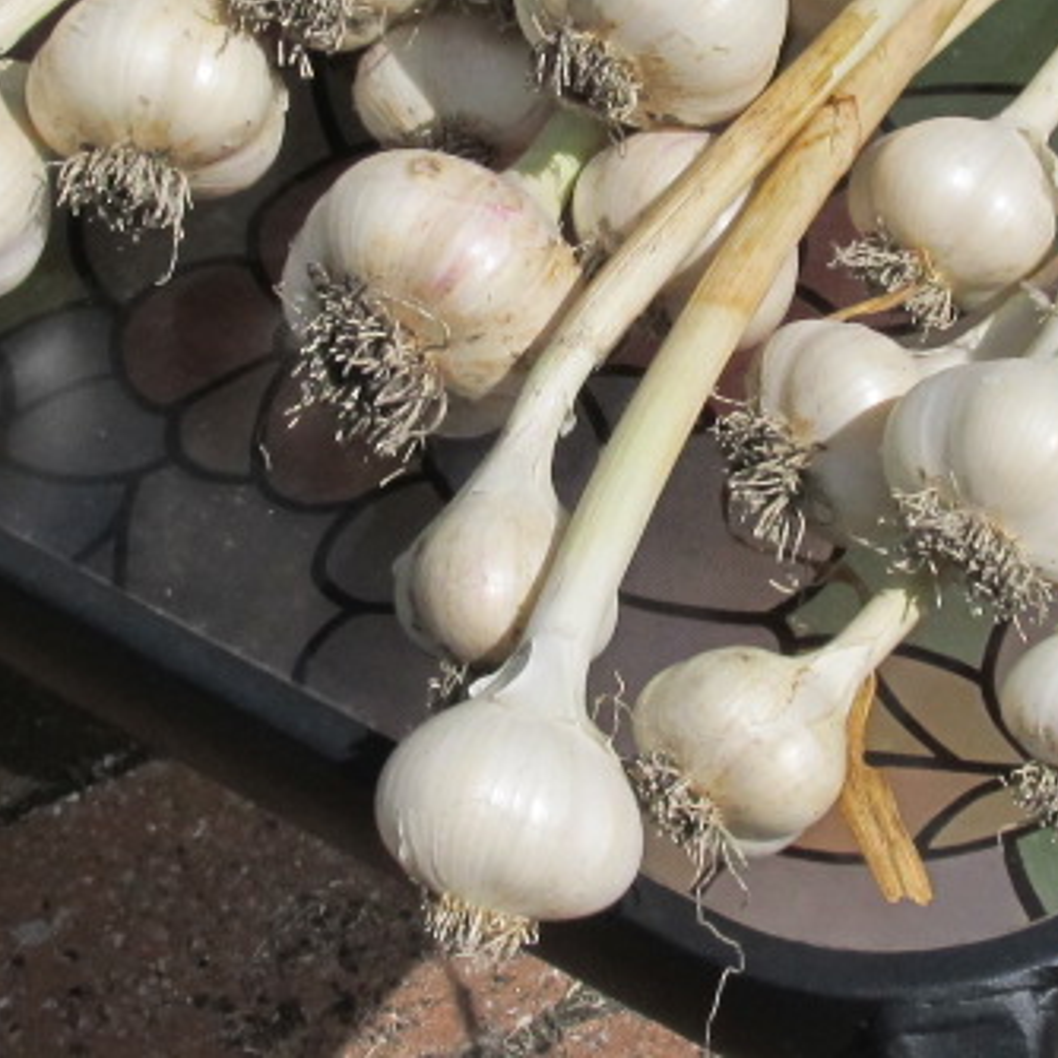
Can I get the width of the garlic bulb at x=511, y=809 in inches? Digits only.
2.1
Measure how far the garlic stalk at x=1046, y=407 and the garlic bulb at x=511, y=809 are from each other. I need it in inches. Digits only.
5.7
